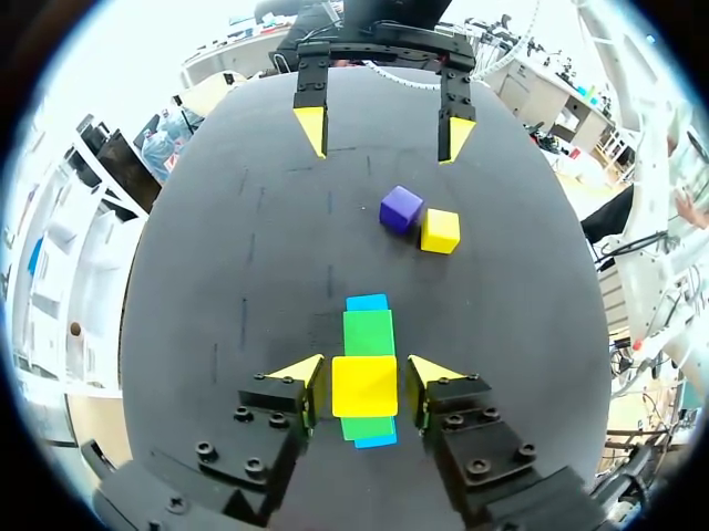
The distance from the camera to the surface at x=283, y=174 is 10 inches.
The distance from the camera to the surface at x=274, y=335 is 8 inches.
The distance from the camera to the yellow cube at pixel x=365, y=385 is 4 inches.
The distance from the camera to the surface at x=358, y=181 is 10 inches.
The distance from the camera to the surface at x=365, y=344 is 5 inches.
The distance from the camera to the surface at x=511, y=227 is 9 inches.
